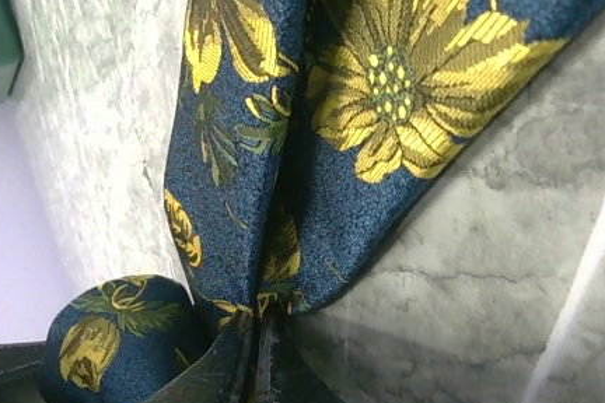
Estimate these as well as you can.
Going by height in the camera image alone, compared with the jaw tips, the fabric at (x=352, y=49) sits higher.
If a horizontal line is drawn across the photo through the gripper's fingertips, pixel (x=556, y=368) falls below it.
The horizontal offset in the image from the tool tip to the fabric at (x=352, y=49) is 16 mm to the right.
